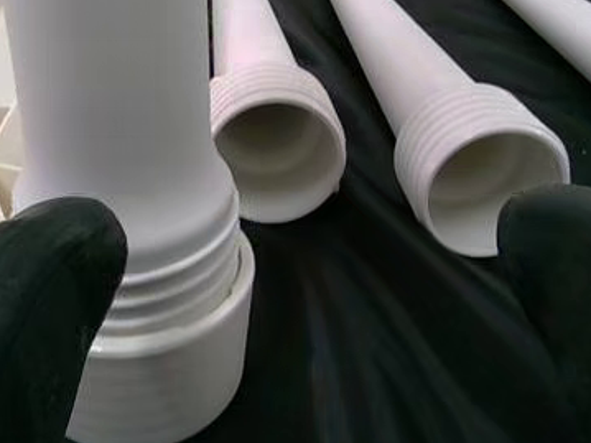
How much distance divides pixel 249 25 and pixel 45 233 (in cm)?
23.2

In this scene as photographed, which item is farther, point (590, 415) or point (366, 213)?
point (366, 213)

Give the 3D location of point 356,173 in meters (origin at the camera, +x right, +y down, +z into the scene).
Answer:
(0.024, -0.020, 0.269)

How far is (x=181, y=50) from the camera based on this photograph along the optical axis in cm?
11.7

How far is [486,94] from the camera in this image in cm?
22.6

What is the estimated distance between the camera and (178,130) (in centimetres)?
12.5

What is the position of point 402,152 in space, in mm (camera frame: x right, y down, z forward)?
(38, -25, 238)

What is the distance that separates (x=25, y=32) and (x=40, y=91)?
11mm

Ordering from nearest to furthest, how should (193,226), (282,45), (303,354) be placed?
(193,226) < (303,354) < (282,45)

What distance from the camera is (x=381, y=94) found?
0.29 m

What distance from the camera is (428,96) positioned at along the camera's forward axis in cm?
24.6

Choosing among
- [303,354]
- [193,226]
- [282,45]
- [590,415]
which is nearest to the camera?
[590,415]

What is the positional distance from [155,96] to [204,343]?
58mm

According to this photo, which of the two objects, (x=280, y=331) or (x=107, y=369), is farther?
(x=280, y=331)

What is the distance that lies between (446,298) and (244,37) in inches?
5.52

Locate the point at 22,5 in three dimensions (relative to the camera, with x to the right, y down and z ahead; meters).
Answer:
(-0.047, -0.037, 0.108)

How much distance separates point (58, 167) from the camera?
0.401 ft

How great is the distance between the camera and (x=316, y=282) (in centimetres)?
21.5

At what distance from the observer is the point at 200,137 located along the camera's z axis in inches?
5.19

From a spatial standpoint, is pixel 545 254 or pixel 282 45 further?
pixel 282 45

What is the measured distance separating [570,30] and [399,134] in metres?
0.16

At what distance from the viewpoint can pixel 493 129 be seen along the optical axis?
203mm
